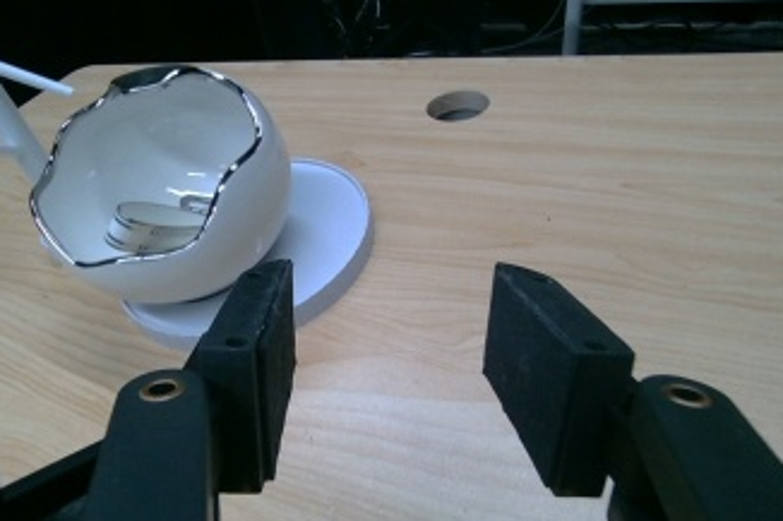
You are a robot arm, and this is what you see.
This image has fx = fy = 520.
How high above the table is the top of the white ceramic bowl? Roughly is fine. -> Roughly 12 centimeters
